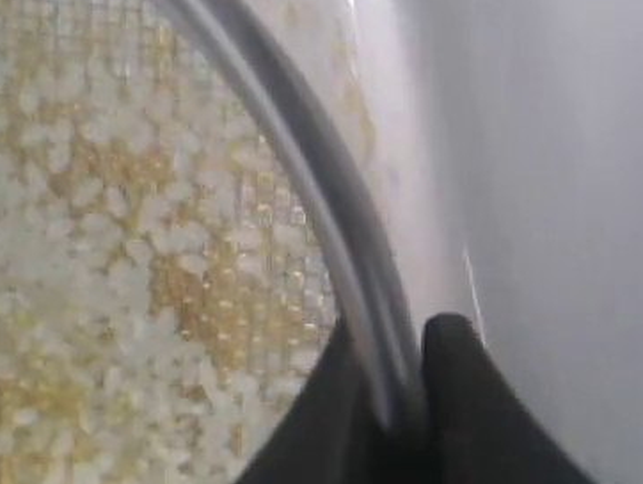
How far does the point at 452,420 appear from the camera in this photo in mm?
90

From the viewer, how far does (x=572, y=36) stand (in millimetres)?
175

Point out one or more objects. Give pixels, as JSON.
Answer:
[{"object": "grains", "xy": [34, 317]}]

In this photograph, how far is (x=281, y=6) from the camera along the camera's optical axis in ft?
0.63

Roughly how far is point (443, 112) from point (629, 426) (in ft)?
0.25

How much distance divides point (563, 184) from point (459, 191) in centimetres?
2.2

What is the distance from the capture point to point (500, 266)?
0.18 meters

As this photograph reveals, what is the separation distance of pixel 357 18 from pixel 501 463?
0.13m

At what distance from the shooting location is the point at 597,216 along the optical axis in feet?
0.58

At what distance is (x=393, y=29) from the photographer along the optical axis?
185 mm

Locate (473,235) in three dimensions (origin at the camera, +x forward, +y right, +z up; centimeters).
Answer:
(18.6, 3.3, 0.1)

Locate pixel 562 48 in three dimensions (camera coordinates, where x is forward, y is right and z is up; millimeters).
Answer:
(176, 50, 40)

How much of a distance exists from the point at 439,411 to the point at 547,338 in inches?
3.70

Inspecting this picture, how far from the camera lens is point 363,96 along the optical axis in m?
0.19

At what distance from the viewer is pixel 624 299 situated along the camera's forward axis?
178 mm
